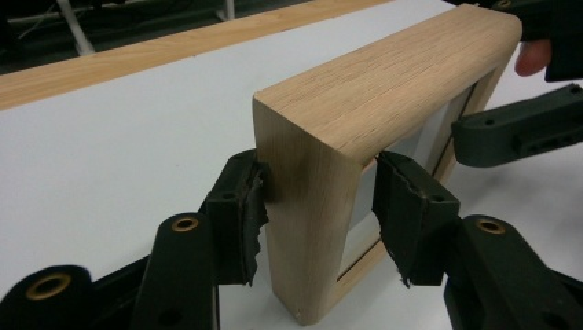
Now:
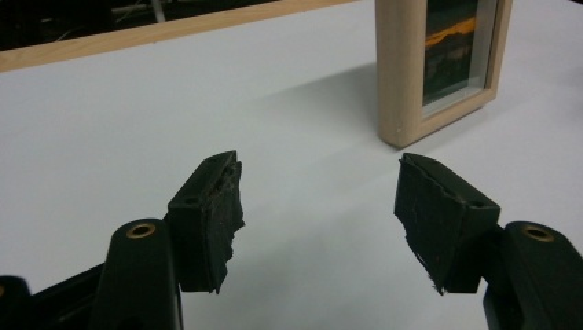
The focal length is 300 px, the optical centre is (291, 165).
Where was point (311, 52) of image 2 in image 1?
[191, 127]
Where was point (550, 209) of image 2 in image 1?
out of view
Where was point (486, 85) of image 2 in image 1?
hidden
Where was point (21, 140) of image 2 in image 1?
out of view
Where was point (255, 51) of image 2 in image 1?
[108, 132]
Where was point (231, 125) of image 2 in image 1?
hidden
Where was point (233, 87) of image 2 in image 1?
[54, 209]
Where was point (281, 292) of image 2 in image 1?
out of view
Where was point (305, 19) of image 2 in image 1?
[195, 69]
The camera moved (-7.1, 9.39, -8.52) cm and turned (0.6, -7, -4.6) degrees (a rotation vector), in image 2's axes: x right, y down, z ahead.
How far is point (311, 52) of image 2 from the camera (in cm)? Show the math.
In image 1: (191, 127)
Lens distortion: small
Without the rotation = (191, 127) rotated by (-0.6, 7, 4.6) degrees = (233, 125)
Disparity in x = 233 - 311 = -78 px
Pixels from centre = 233 - 291 = -58 px
Depth = (focal length * move right - pixels from centre * move ahead) / disparity = (300 * (-7.1) - (-58) * (-8.52)) / (-78) = (-2130 - 494.16) / (-78) = -2624.16 / (-78) = 33.6 cm
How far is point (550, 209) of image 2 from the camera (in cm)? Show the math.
In image 1: out of view, so can't triangulate
Estimated depth ~ 20.5 cm
